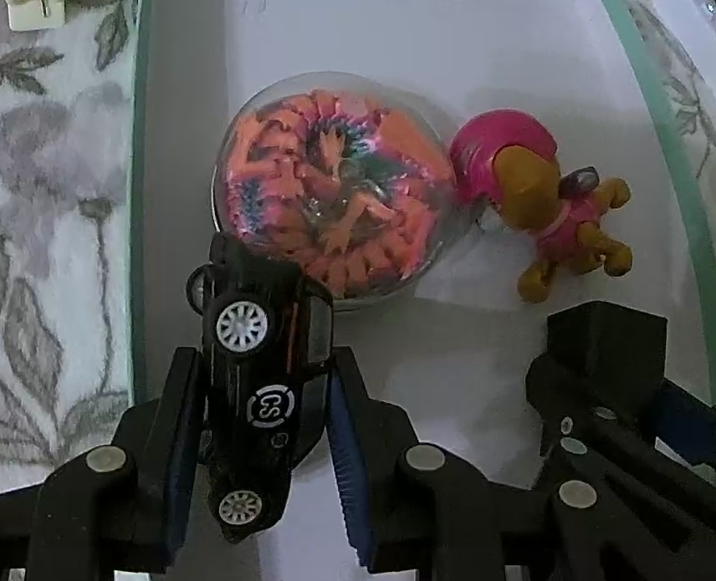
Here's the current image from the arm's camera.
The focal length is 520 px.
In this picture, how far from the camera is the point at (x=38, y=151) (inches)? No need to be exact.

6 in.

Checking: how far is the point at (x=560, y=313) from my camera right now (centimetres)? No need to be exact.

18 cm.

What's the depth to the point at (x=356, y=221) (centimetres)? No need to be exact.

15 cm.

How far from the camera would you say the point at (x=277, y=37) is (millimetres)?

175 mm.

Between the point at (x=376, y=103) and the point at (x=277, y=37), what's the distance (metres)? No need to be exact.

0.06 m.

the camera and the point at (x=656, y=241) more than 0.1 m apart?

Yep.

